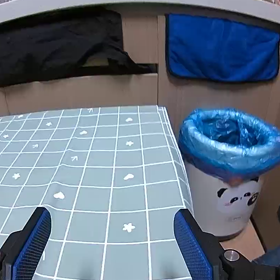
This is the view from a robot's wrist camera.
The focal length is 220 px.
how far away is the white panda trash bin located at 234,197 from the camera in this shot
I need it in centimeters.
Approximately 44.9 centimeters.

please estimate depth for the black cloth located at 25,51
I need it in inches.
Approximately 18.4 inches.

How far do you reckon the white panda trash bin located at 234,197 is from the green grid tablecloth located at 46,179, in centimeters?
Approximately 39.1 centimeters.

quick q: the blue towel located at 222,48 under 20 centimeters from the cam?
No.

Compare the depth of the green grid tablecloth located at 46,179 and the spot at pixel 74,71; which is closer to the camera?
The green grid tablecloth located at 46,179.

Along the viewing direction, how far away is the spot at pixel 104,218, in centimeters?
Approximately 25.4 centimeters.

